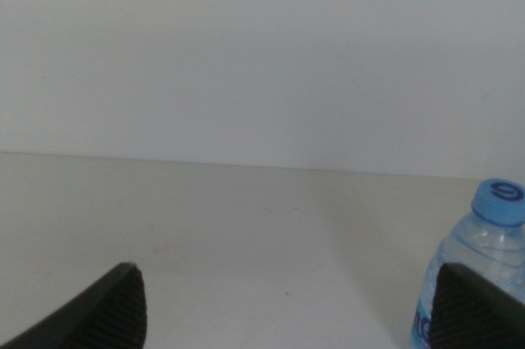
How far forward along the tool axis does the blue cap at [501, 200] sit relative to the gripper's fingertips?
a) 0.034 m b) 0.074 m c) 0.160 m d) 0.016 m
c
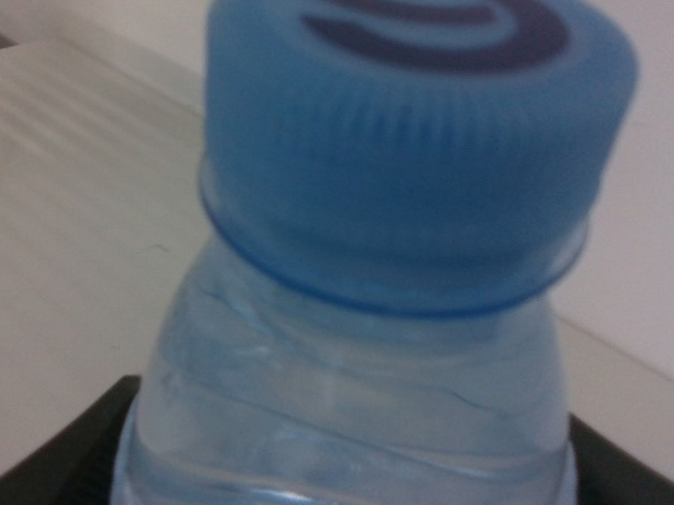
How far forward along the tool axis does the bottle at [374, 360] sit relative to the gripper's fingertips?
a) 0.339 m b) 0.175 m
b
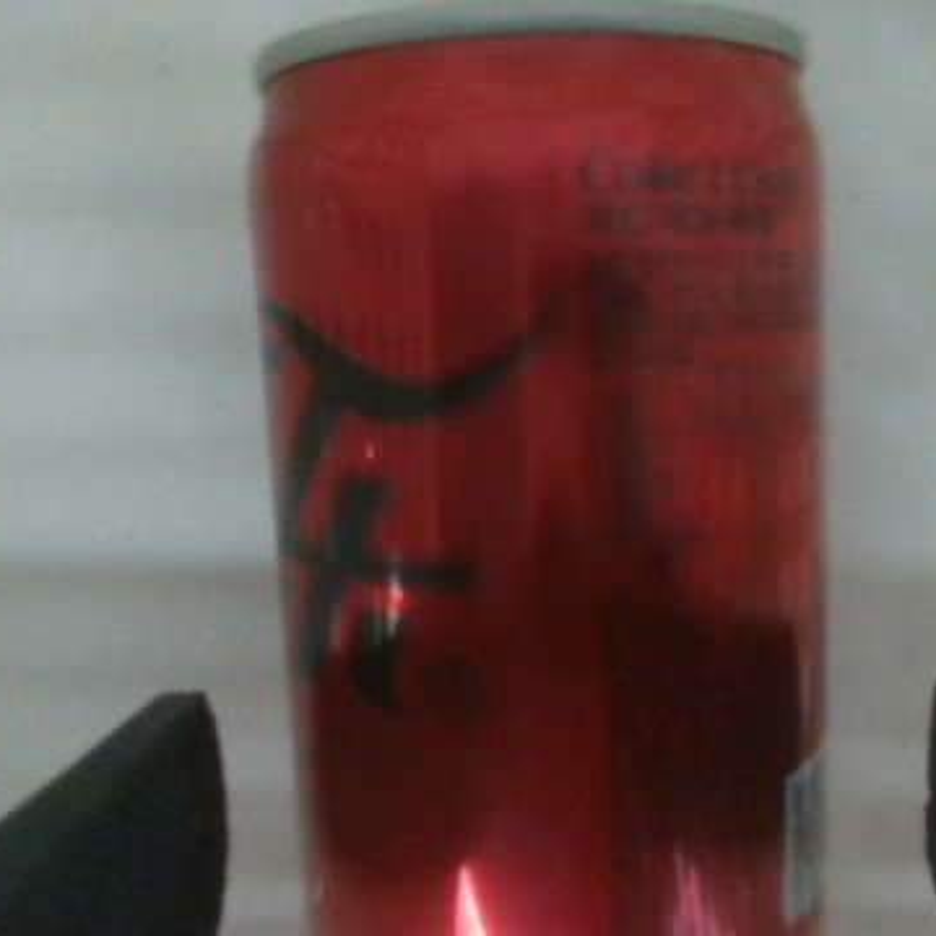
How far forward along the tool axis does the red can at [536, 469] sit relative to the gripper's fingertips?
0.014 m
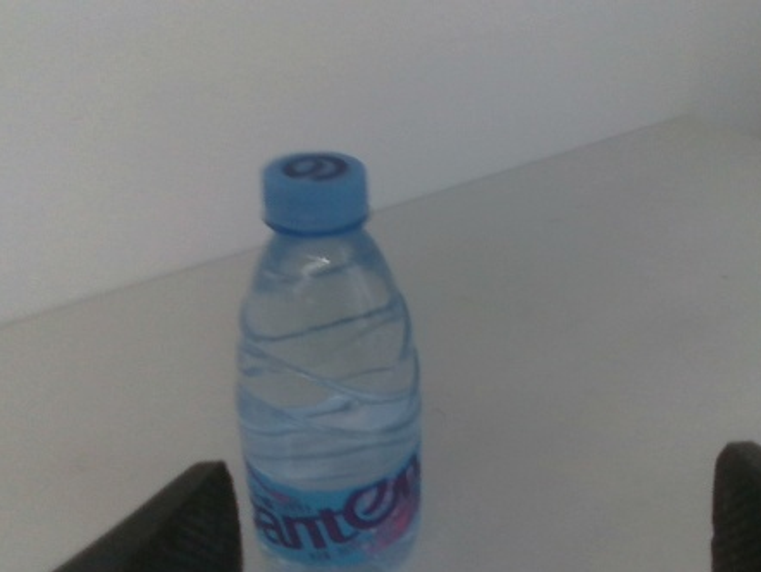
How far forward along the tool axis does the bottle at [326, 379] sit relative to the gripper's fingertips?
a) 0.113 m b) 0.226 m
a
